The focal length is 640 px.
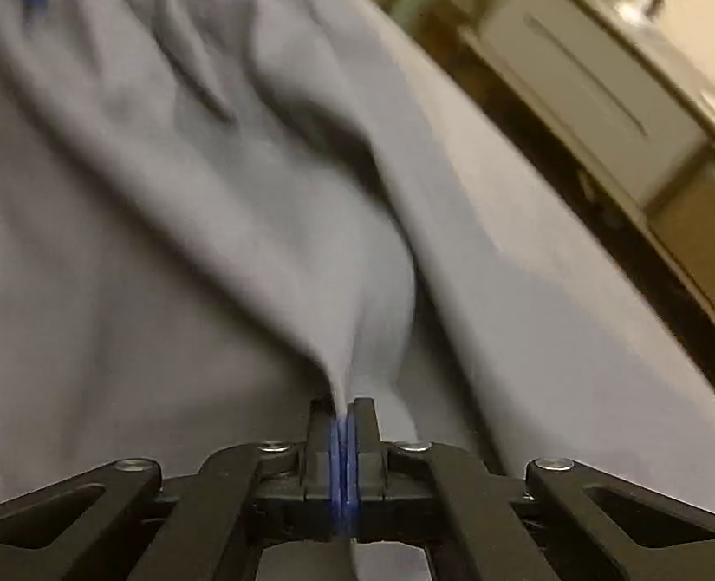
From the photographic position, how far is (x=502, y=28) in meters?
1.44

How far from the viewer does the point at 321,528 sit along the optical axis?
9.0cm

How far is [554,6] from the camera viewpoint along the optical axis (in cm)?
132.9

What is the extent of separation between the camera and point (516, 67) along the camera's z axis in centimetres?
144.0

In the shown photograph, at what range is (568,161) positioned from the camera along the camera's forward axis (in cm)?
150.3

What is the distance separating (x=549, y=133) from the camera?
5.010 ft

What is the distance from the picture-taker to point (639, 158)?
1275 millimetres

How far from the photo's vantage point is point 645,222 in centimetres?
128.7

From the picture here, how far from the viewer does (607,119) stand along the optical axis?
4.287ft
